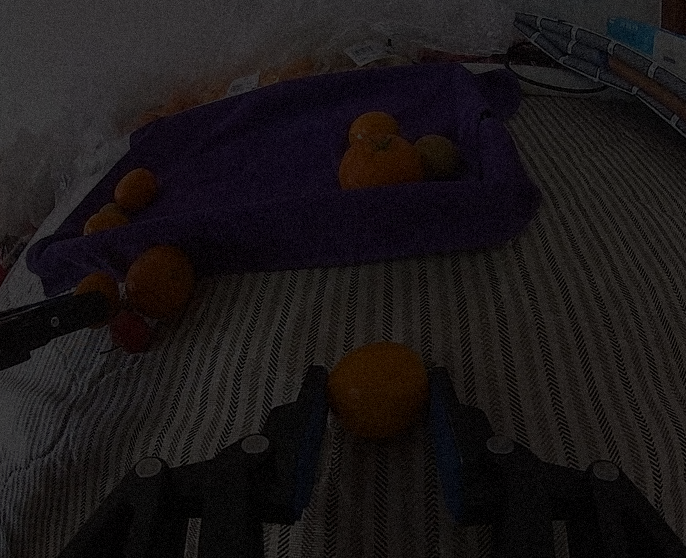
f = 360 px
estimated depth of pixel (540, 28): 25 cm
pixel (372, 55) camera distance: 33 cm
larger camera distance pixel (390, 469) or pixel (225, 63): pixel (225, 63)
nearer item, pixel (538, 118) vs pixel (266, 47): pixel (538, 118)
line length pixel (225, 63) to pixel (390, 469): 51 cm
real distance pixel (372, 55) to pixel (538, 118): 19 cm
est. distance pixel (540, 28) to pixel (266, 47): 33 cm
